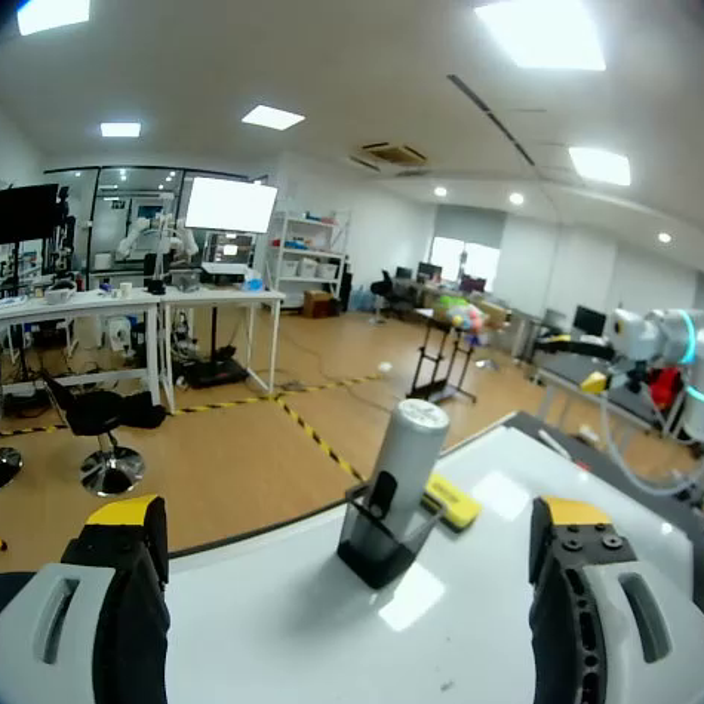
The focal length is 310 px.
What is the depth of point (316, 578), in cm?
27.5
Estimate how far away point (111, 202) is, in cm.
348.5
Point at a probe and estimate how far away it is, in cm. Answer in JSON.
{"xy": [406, 455], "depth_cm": 23.7}
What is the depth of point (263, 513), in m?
1.24
